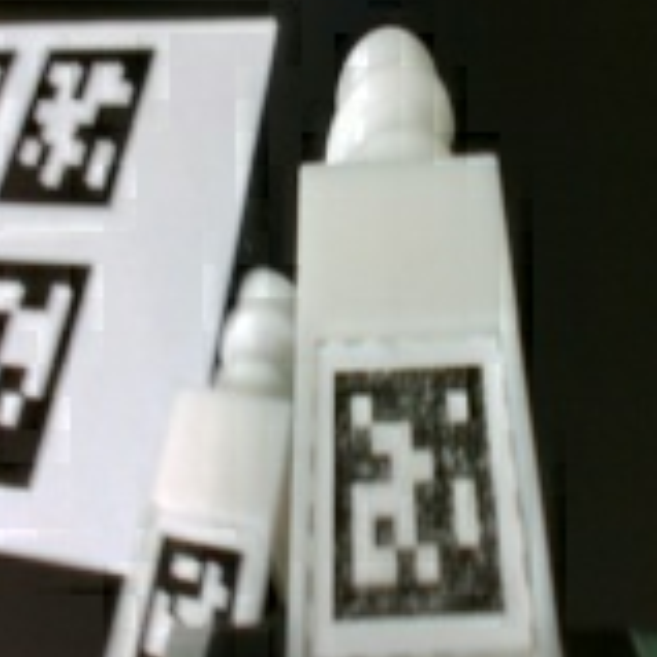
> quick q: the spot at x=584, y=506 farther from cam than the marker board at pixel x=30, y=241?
no
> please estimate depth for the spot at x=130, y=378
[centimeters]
19.9 centimeters
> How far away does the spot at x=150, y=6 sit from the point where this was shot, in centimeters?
26.4 centimeters
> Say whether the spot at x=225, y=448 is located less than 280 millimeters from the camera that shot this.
yes
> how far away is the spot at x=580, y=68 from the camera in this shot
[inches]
8.3 inches
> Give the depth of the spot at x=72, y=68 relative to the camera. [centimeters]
25.7 centimeters
